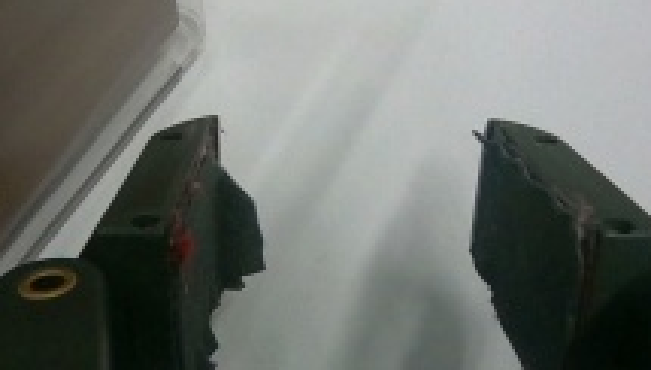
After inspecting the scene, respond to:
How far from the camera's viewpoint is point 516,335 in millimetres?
86

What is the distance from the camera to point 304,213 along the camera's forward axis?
126 millimetres

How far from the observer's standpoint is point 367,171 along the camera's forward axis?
13.2 centimetres

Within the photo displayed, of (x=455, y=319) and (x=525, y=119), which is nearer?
(x=455, y=319)

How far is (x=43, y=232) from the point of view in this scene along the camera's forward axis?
0.116 meters

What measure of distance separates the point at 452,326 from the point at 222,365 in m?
0.040

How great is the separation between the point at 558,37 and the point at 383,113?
4.8cm

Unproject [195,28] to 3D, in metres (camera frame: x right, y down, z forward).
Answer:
(-0.029, -0.034, 0.141)

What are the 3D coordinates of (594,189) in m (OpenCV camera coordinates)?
(0.031, 0.000, 0.077)

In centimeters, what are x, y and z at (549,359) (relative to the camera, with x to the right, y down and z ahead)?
(2.6, 2.0, 7.8)

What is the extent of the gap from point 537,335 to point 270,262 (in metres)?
0.054

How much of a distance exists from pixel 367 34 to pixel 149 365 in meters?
0.100

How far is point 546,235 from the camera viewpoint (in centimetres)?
7.7

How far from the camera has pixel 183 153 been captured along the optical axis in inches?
3.38

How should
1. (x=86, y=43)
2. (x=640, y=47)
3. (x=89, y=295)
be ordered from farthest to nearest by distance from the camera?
1. (x=640, y=47)
2. (x=86, y=43)
3. (x=89, y=295)

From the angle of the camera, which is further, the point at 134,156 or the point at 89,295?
the point at 134,156

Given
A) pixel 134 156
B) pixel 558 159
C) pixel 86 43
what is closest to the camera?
pixel 558 159

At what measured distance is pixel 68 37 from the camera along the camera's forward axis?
0.102 meters

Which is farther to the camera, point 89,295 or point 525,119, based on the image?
point 525,119

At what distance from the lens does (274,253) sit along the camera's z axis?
0.399 ft

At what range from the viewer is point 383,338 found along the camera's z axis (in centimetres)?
11.5

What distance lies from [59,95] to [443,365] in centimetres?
7.8
